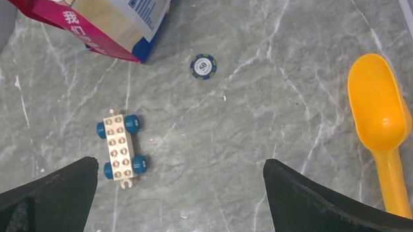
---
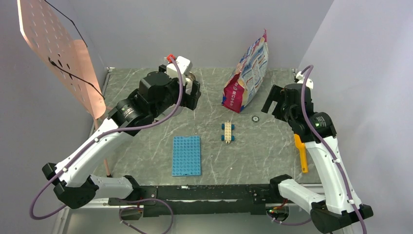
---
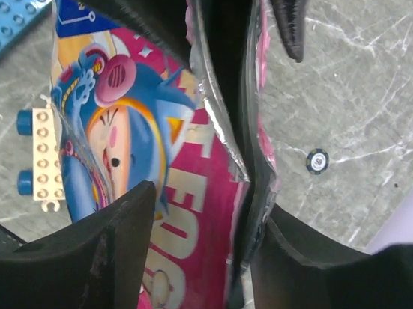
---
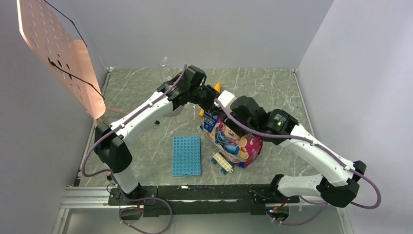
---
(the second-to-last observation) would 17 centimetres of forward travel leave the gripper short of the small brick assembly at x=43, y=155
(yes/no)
No
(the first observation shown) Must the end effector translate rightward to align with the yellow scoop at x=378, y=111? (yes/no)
Yes
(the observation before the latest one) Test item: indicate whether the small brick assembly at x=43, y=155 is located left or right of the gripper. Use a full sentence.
Measured against the claw, the small brick assembly at x=43, y=155 lies left.
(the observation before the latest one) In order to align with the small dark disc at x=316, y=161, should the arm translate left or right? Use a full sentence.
Relative to my fingers, the small dark disc at x=316, y=161 is on my right.
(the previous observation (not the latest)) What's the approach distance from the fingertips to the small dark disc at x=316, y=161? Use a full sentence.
In the gripper's forward direction, the gap from the tips to the small dark disc at x=316, y=161 measures 21.5 centimetres.
